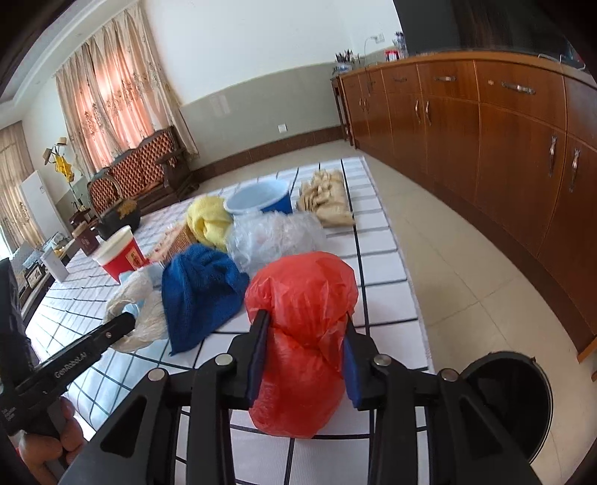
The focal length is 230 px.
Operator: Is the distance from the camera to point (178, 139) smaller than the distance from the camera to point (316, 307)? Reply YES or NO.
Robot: NO
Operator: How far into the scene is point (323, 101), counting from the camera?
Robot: ~2.095 metres
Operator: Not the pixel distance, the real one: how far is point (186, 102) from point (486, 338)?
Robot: ~3.005 metres
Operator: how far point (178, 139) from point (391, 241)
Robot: ~2.722 metres
